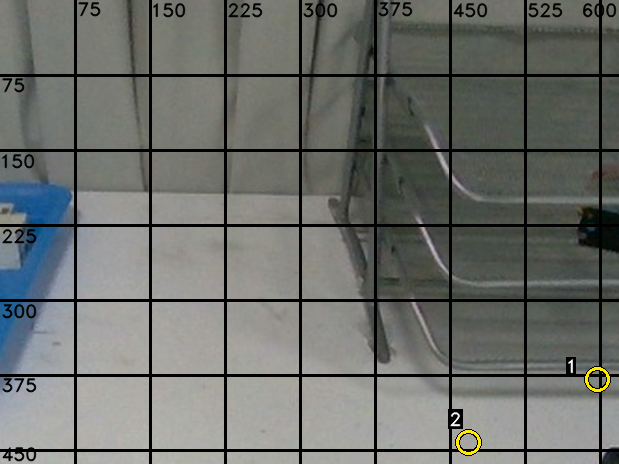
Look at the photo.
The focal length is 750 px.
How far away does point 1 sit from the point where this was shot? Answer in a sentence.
Point 1 is at a depth of 21.7 inches.
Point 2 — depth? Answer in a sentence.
Relative to the camera, point 2 sits at a depth of 18.9 inches.
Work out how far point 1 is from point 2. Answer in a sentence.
The direct distance between point 1 and point 2 works out to 5.1 inches.
